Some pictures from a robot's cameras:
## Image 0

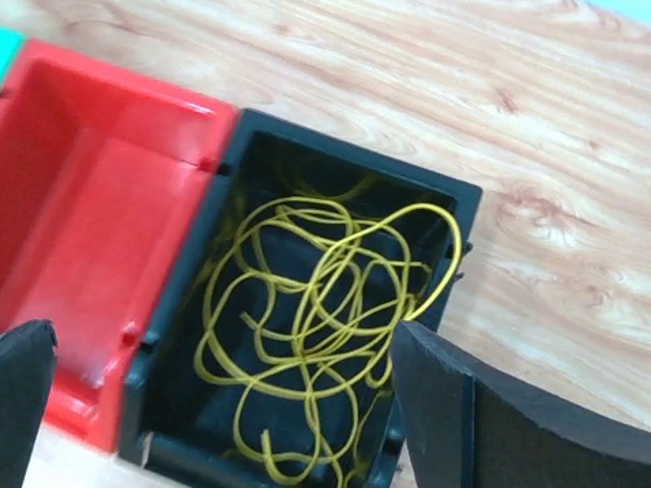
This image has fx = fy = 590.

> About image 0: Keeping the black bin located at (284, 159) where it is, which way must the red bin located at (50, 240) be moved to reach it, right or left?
right
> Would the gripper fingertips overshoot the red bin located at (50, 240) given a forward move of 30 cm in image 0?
yep
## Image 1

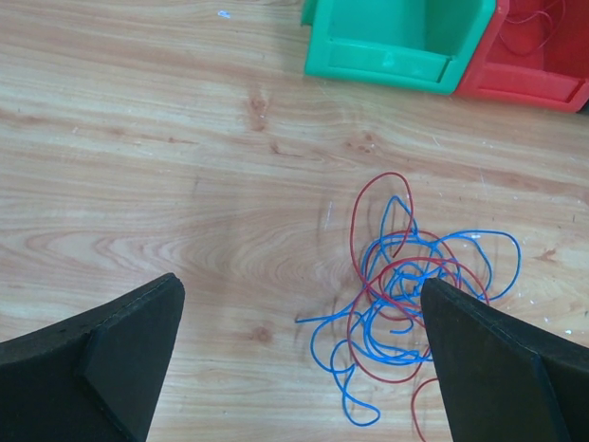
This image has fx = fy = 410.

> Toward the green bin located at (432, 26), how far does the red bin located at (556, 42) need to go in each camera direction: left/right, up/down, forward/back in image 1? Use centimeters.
left 11.9 cm, up 0.0 cm, back 2.6 cm
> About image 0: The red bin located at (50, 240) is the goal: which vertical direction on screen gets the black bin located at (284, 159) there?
down
